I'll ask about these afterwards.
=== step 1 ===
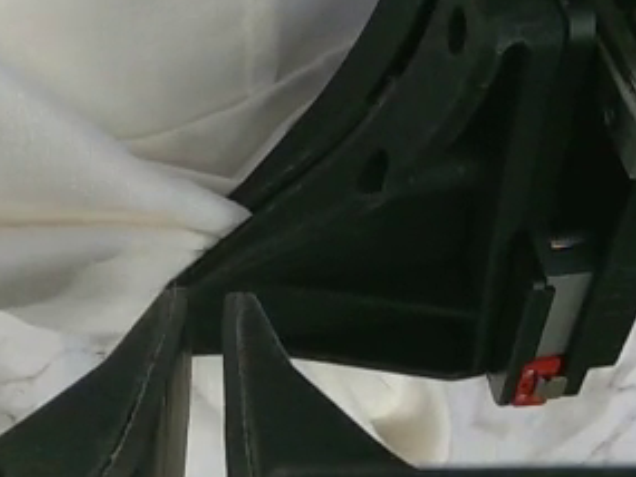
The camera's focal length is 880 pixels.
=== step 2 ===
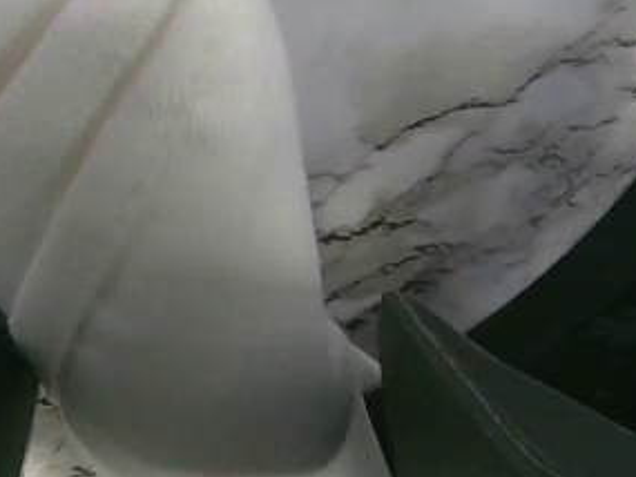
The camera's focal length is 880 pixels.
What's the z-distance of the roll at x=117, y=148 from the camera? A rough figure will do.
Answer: 110 mm, roughly.
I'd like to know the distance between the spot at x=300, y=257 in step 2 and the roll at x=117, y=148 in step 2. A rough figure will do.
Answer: roughly 34 mm
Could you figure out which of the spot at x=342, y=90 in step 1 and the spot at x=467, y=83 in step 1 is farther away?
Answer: I think the spot at x=342, y=90 in step 1.
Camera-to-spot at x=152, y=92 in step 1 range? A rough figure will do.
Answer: Close to 198 mm.
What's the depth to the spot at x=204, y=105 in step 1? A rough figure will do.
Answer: 207 mm or so.
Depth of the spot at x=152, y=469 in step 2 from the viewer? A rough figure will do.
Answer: Roughly 143 mm from the viewpoint.
